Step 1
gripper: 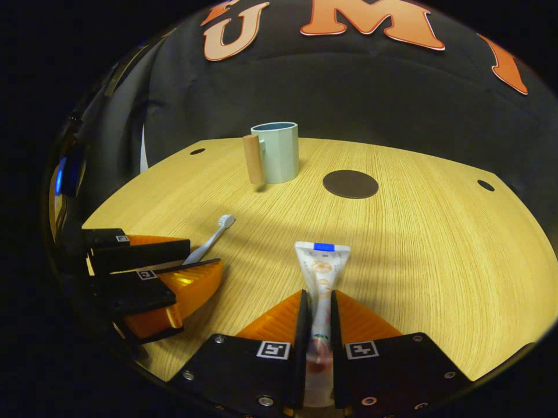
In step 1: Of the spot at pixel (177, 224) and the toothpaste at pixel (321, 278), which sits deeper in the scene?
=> spot at pixel (177, 224)
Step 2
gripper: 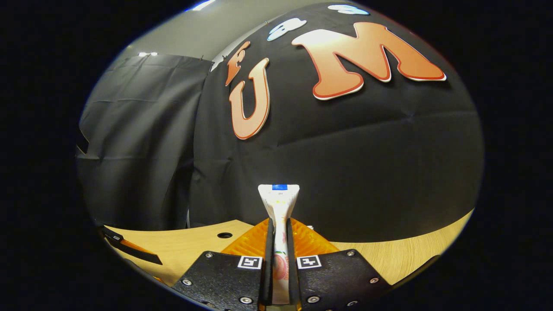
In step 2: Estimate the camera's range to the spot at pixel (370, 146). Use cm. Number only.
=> 23.0
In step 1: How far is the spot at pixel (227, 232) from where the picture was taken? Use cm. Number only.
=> 24.0
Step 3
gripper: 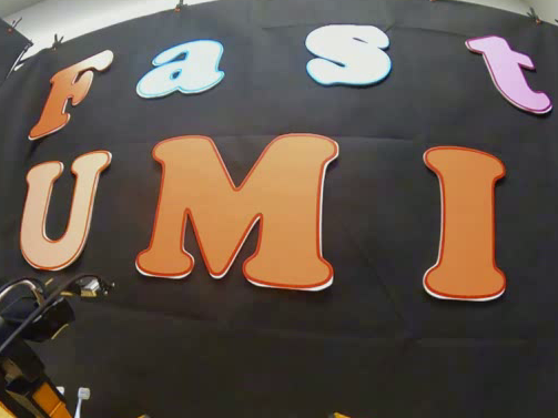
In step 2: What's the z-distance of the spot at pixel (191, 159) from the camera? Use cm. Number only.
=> 72.6
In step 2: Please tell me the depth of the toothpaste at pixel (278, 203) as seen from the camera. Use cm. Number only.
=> 14.6
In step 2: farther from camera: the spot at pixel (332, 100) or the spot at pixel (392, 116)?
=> spot at pixel (332, 100)
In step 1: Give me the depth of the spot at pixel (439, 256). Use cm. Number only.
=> 15.1
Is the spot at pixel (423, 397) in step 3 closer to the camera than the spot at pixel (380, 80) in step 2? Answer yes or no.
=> no
